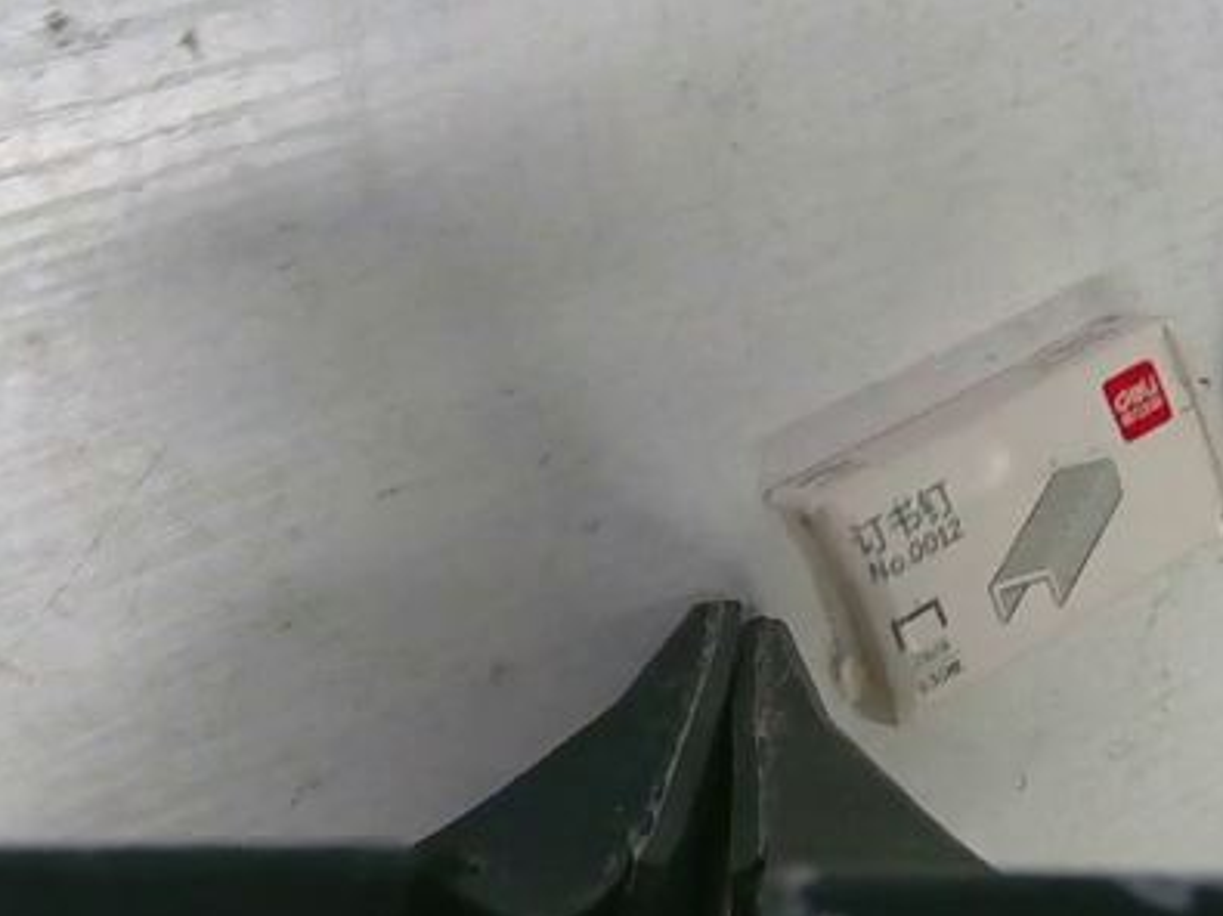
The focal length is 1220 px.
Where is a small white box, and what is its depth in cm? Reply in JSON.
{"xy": [1017, 502], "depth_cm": 14.6}
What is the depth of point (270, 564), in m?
0.131
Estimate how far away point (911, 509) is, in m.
0.142
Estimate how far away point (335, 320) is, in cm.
12.9
